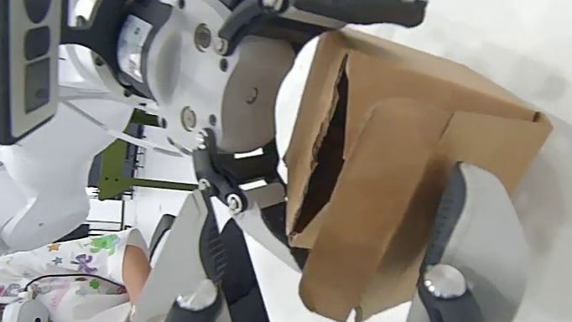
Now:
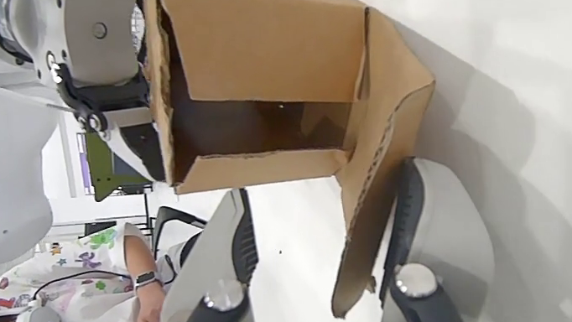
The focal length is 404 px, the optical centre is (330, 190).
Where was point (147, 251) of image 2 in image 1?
[145, 262]
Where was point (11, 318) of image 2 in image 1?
out of view
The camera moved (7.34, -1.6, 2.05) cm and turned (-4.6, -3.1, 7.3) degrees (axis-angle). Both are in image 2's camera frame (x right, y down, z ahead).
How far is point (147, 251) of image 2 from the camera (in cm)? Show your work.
Same point in image 1: (145, 262)
Lens distortion: small
With the camera's turn undone = (145, 262) rotated by (4.6, 3.1, -7.3) degrees = (181, 248)
Disparity in x = 181 − 147 = 34 px
Pixels from centre = 181 − 330 = -149 px
Depth = (focal length × move right − pixels from centre × move ahead) ÷ disparity = (404 × 7.34 − (-149) × 2.05) ÷ 34 = (2965.36 − (-305.45)) ÷ 34 = 3270.81 ÷ 34 = 96.2 cm
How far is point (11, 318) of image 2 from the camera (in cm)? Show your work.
Same point in image 1: out of view, so can't triangulate
Depth by eye ≈ 81.9 cm
